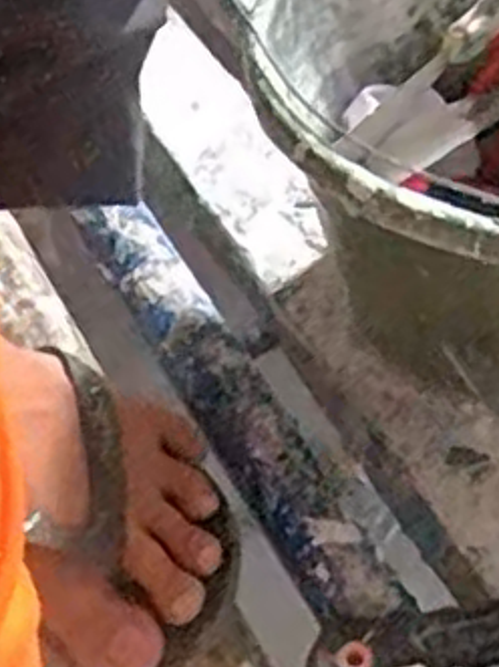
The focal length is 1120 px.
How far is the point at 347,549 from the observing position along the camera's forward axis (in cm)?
52.7

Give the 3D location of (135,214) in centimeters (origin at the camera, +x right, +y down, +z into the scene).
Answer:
(-6.6, -7.0, 66.0)

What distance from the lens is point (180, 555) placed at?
519 millimetres

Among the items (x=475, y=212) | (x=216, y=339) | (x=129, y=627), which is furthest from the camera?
(x=216, y=339)

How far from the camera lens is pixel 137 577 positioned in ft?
1.674

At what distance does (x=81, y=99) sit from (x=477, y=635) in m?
0.274

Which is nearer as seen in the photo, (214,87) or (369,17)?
(369,17)

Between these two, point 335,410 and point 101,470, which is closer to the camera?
point 101,470

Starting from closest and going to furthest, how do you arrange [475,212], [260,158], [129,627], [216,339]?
[475,212] < [129,627] < [216,339] < [260,158]

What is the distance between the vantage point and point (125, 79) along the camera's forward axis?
0.382 m

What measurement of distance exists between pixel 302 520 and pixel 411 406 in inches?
3.36

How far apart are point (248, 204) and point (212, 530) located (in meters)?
0.223

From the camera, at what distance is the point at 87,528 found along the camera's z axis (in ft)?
1.690

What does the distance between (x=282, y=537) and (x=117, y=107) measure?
0.243m

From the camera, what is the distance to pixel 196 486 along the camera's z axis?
54.3 centimetres

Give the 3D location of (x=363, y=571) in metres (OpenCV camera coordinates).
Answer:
(0.052, 0.107, 0.522)

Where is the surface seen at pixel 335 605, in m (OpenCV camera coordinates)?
(0.039, 0.122, 0.521)

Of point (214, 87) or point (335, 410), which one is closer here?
point (335, 410)

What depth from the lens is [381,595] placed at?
515 mm

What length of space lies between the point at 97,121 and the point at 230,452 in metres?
0.228

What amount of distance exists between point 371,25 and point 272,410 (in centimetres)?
21.6

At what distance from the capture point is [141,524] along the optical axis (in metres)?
0.519

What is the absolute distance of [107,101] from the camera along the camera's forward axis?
38.4 centimetres
